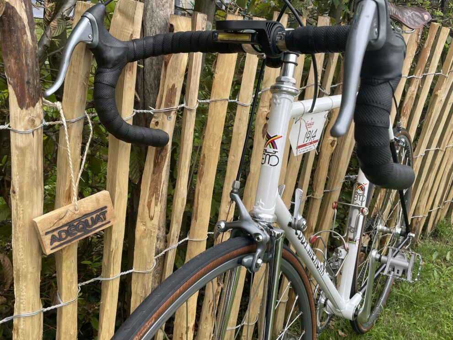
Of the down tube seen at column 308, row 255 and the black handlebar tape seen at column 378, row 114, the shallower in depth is the black handlebar tape.
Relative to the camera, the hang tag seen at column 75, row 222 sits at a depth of nine hundred three millimetres.
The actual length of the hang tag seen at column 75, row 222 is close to one hundred eleven millimetres.
